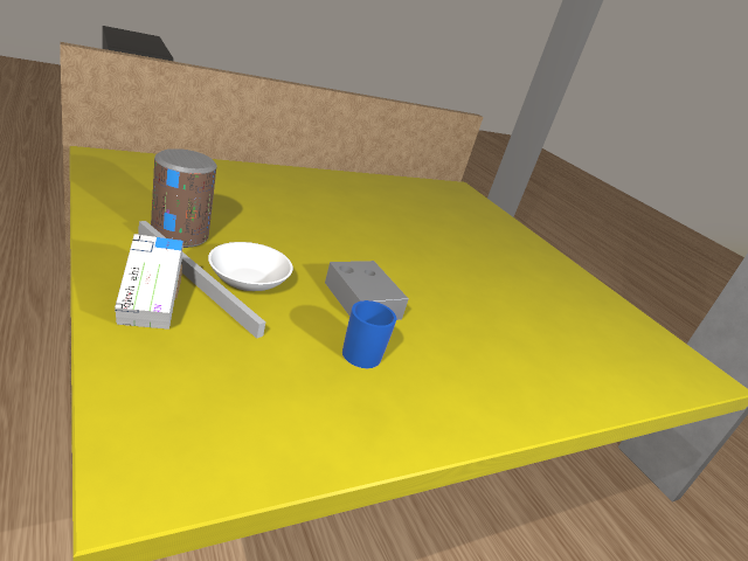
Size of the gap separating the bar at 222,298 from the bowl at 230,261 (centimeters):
0.7
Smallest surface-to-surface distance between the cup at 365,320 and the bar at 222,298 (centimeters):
8.7
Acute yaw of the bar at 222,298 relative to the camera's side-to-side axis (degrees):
42
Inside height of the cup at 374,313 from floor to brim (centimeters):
4.9
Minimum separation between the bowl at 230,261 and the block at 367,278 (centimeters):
5.0
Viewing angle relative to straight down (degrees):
62
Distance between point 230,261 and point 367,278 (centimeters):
17.6
